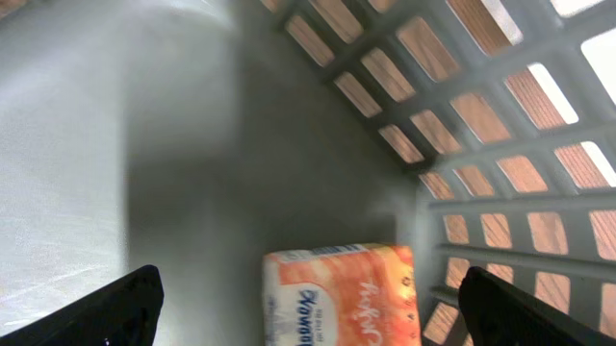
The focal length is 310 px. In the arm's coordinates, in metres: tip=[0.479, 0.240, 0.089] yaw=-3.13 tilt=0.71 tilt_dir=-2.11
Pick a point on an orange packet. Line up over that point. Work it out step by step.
Orange packet: pixel (341, 293)
Spot straight below the gripper: (257, 259)
Offset right in the picture ≈ 0.032 m
Offset up in the picture ≈ -0.013 m
Picture right, in the arm's axes = (cos(yaw), sin(yaw)) = (cos(-3.13), sin(-3.13)) = (-1.000, -0.012)
Picture up, in the arm's axes = (-sin(yaw), cos(yaw)) = (0.012, -1.000)
Move = offset right × picture right + offset up × picture up = 0.032 × (-1.000, -0.012) + (-0.013) × (0.012, -1.000) = (-0.032, 0.013) m
New position = tip + move = (0.479, 0.240) + (-0.032, 0.013) = (0.447, 0.253) m
Length of the move = √((-0.032)² + 0.013²) = 0.035 m
Lined up already (within 0.02 m)? 0.035 ≥ 0.02, so no
